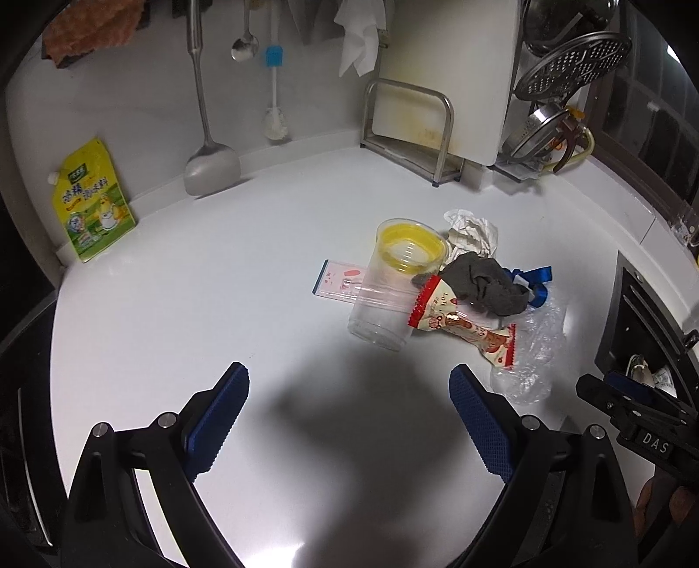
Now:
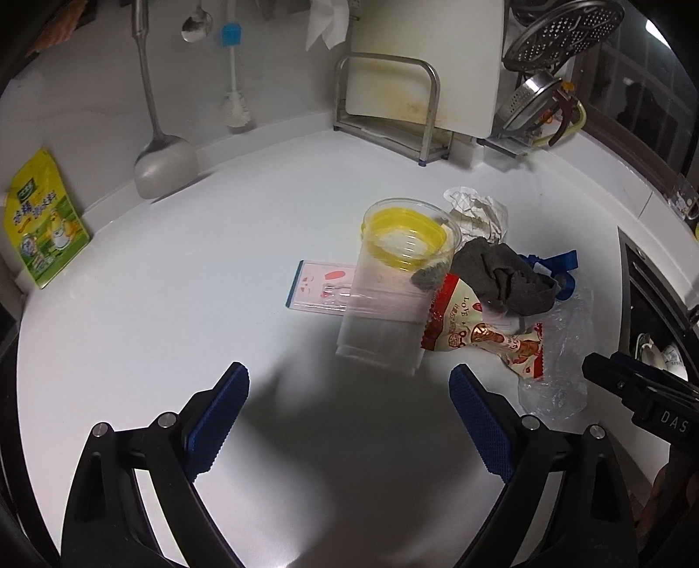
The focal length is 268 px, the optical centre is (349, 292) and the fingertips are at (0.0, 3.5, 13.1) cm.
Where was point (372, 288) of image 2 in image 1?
[379, 284]
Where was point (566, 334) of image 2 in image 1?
[536, 334]
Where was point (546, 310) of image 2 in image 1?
[517, 313]
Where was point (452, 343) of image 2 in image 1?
[431, 324]
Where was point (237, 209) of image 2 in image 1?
[274, 213]
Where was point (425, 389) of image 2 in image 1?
[419, 377]
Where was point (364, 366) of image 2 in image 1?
[368, 342]
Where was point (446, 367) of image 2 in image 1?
[436, 356]
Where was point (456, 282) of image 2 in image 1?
[438, 281]
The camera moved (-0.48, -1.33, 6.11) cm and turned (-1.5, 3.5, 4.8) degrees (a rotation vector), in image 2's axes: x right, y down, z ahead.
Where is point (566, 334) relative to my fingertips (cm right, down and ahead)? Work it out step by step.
Match in image 1: (536, 334)
Lens distortion: too large to triangulate
Estimated depth ≈ 16.4 cm
Right of the camera ≈ 17.7 cm
Down from the camera ≈ 3.4 cm
From the fingertips = (right, down, depth) − fingertips = (17.7, 3.4, 16.4) − (0.0, 3.5, 13.1) = (17.7, -0.1, 3.3) cm
Is that point where the fingertips would close? no
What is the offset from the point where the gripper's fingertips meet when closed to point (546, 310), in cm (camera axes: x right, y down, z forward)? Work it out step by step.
Match in image 1: (517, 313)
Lens distortion: too large to triangulate
Estimated depth ≈ 16.5 cm
Right of the camera ≈ 15.0 cm
Down from the camera ≈ 1.4 cm
From the fingertips = (right, down, depth) − fingertips = (15.0, 1.4, 16.5) − (0.0, 3.5, 13.1) = (15.0, -2.1, 3.4) cm
Is that point where the fingertips would close? no
